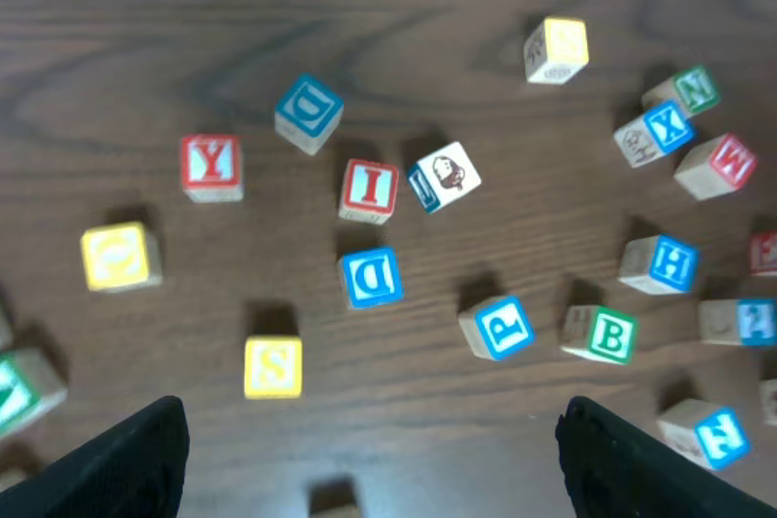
- To have a horizontal scan of the image reach the wooden block at [118, 245] before the cube at [445, 179], should it begin at the right or left edge? Answer in JSON.
- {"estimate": "left"}
- To slide the wooden block at [118, 245] toward the centre of the photo, which side of it should you push on, right or left? Answer in JSON.
- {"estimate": "left"}
